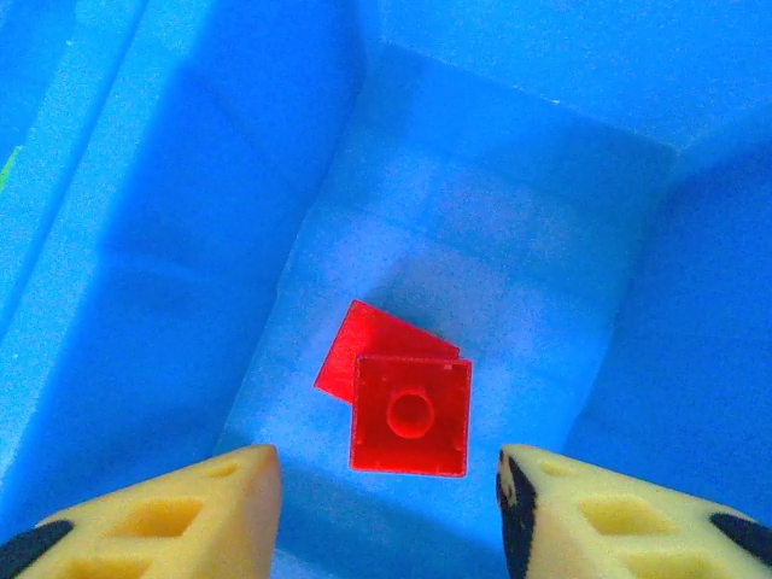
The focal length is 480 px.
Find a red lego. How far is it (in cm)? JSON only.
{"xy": [411, 401], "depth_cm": 13.2}
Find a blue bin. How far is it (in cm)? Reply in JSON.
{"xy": [534, 180], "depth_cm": 18.5}
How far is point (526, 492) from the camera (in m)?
0.075
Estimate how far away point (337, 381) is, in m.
0.155
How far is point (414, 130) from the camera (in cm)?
18.8
